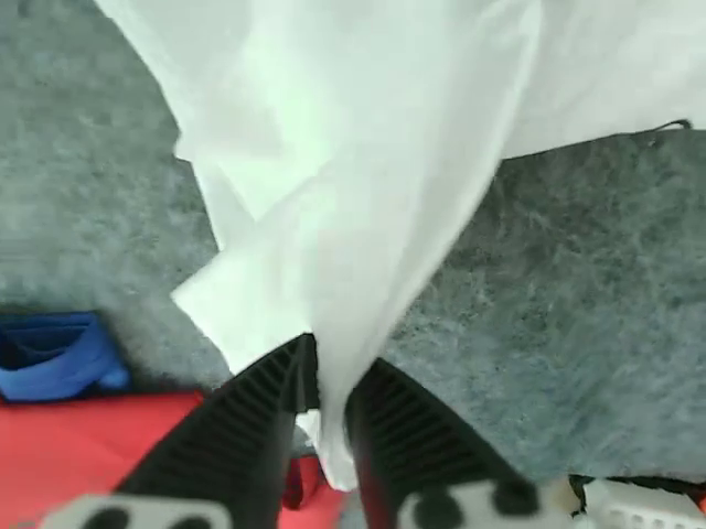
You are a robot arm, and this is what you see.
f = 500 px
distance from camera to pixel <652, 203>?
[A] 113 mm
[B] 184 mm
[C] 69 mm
B
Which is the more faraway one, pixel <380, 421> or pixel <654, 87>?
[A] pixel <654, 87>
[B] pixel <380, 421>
A
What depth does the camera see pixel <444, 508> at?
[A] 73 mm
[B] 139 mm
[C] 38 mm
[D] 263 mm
A
